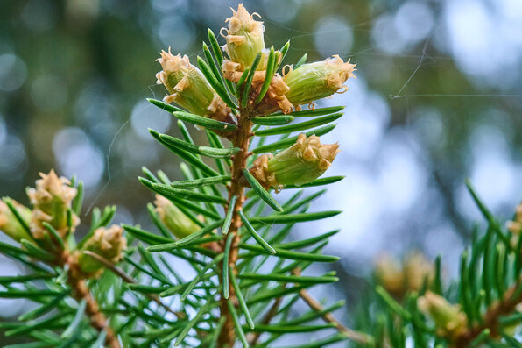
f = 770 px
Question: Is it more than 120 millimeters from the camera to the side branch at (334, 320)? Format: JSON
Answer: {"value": true}

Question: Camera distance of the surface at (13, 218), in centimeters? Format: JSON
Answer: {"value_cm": 13.9}

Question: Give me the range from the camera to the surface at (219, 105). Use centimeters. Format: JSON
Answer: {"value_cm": 12.0}

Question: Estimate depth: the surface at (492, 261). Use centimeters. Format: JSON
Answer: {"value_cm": 15.5}

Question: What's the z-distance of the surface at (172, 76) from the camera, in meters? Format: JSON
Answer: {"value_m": 0.119}

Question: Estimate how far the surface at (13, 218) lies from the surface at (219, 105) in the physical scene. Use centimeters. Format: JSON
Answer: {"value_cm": 4.6}

